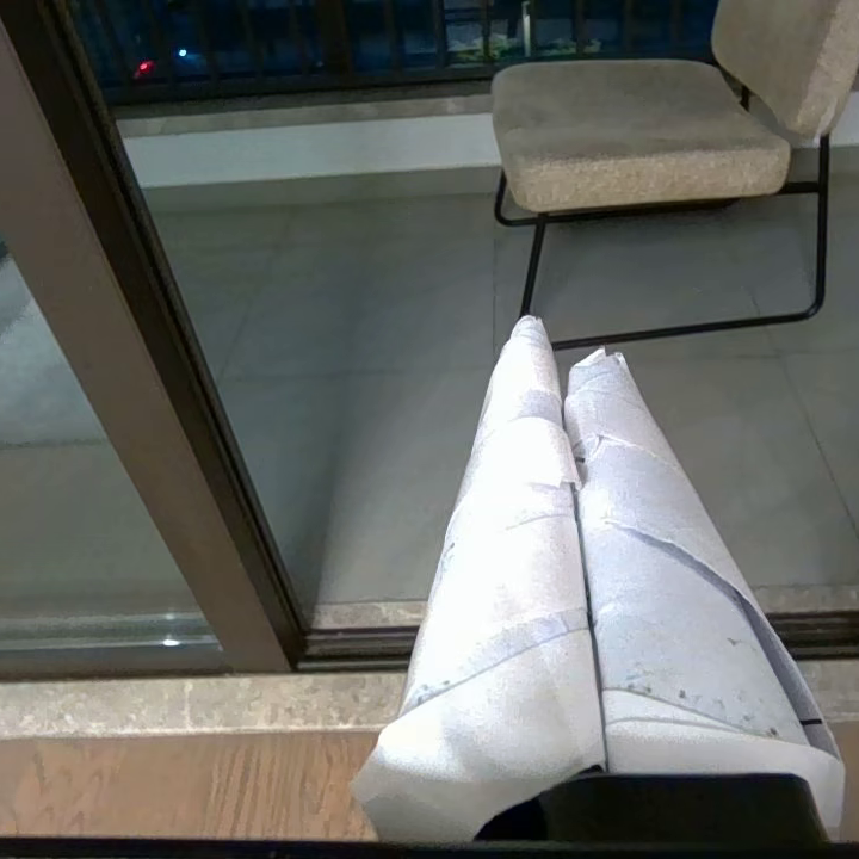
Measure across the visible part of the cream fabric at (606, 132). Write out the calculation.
Actual span ≈ 52.0 cm
Opposite edges: (498, 140), (757, 121)
Span in the image = √((757 − 498)² + (140 − 121)²) = 260 px
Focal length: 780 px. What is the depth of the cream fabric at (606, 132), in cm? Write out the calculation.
Distance = focal length × actual span ÷ span in the image = 780 × 52.0 ÷ 260 = 156.0 cm
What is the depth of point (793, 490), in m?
1.362
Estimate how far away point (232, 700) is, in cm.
108.0
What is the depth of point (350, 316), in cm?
180.6
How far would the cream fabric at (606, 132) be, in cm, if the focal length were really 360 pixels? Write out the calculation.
Distance = focal length × actual span ÷ span in the image = 360 × 52.0 ÷ 260 = 72.0 cm
